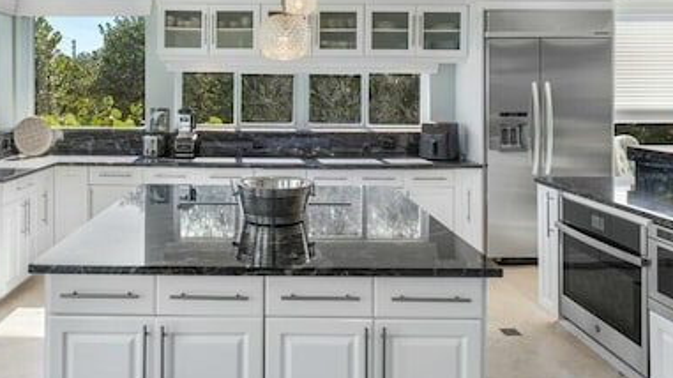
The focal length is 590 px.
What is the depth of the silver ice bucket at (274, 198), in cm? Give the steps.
Edges: (236, 190), (313, 190)
Physical size ≈ 31.1 cm
Size in the image = 313 - 236 = 77 px
Distance from the camera = focal length * physical size / size in the image = 590 * 31.1 / 77 = 238.3 cm
